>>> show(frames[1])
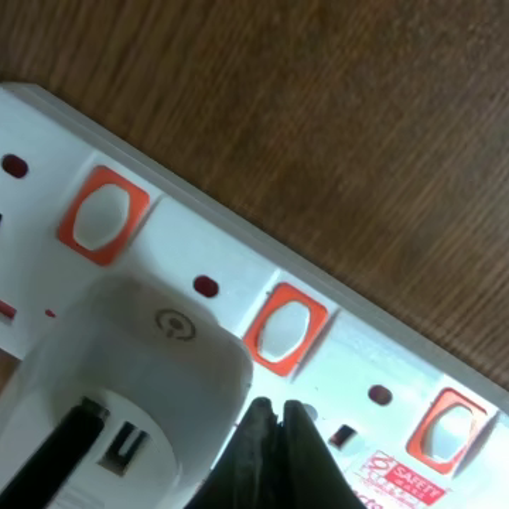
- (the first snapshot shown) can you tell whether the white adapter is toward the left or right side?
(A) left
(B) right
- A
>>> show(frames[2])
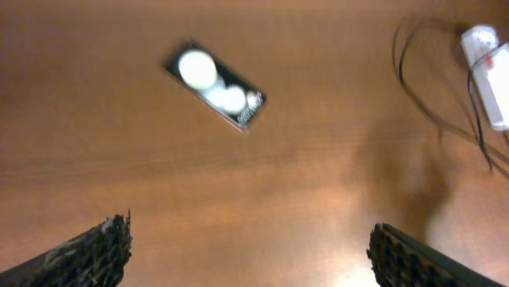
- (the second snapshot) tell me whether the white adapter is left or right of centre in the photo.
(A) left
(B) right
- B
